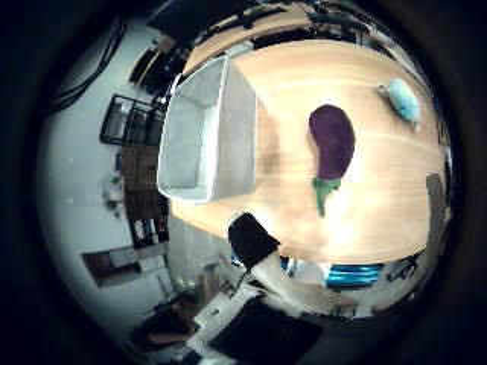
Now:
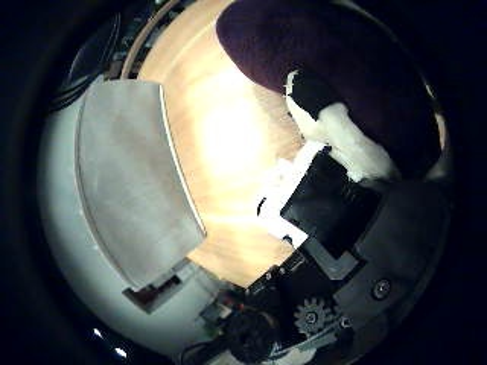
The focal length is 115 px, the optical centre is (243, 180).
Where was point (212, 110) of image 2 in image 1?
[293, 125]
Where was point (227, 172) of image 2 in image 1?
[292, 151]
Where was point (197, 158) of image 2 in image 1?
[274, 142]
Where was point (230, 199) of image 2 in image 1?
[288, 165]
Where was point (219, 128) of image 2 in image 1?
[295, 133]
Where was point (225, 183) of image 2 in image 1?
[289, 156]
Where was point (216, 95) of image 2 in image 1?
[297, 120]
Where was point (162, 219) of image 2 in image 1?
[245, 162]
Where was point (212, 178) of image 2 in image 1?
[281, 153]
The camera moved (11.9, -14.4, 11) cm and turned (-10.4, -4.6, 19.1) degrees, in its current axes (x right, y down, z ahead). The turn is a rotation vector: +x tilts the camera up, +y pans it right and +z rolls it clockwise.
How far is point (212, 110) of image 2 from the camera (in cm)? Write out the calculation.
Same point in image 1: (293, 125)
Lens distortion: too large to triangulate
Estimated depth ≈ 10.9 cm
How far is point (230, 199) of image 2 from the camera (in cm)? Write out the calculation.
Same point in image 1: (288, 165)
Lens distortion: small
Corrected for the turn = (288, 165) rotated by (10.4, 4.6, -19.1) degrees = (290, 125)
Parallax in y = 125 - 199 = -74 px
Pixels from centre = 125 - 180 = -55 px
Depth = (focal length * move down - pixels from centre * move ahead) / parallax = (115 * (-14.4) - (-55) * 11) / (-74) = (-1656 - (-605)) / (-74) = -1051 / (-74) = 14.2 cm
